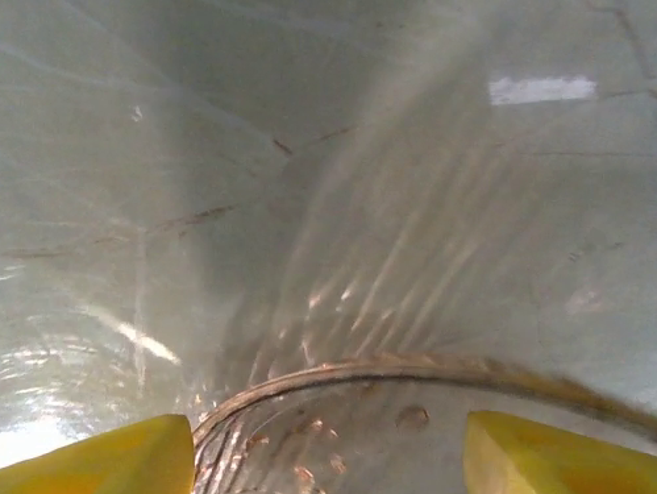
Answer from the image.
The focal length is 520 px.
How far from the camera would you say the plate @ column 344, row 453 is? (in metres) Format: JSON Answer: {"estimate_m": 0.10}
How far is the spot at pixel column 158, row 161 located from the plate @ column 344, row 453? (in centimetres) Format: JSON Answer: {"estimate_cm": 7}
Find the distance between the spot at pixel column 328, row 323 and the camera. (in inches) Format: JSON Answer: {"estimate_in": 3}
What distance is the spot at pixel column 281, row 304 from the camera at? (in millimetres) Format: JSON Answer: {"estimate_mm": 78}
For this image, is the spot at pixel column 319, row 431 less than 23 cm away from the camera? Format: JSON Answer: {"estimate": true}
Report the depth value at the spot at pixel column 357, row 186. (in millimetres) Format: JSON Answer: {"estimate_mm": 66}
